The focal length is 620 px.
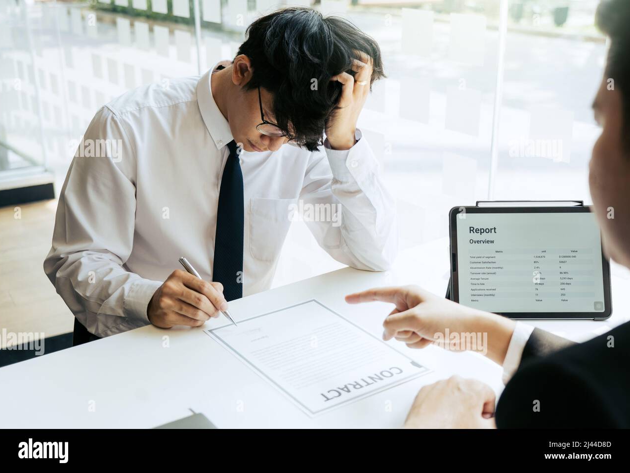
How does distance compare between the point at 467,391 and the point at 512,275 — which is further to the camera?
the point at 512,275

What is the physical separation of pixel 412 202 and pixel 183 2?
1.81 meters

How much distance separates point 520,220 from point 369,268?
1.26ft

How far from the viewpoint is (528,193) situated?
2356 mm

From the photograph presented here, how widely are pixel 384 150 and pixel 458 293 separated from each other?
121cm

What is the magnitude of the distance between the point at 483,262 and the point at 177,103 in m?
0.84

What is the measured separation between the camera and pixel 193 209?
1.58 meters

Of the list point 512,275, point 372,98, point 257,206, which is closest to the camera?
point 512,275

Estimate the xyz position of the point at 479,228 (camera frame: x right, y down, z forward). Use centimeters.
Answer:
(36, -2, 137)

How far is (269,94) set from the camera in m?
1.38

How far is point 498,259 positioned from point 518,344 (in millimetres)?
328

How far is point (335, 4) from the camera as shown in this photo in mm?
2539

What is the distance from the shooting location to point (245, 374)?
1092mm

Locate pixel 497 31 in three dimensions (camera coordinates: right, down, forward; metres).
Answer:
(0.55, -0.62, 1.88)

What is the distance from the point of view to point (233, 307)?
135 centimetres

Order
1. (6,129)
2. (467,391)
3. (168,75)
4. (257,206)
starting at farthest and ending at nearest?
(6,129), (168,75), (257,206), (467,391)

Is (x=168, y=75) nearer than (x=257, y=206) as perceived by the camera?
No

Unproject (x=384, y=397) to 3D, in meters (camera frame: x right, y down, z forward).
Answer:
(0.12, 0.27, 1.04)

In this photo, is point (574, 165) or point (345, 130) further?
point (574, 165)

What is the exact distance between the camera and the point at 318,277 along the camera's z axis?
58.7 inches

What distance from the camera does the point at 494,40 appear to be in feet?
6.22

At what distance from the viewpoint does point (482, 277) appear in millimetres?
1364

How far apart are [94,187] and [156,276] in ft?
0.96
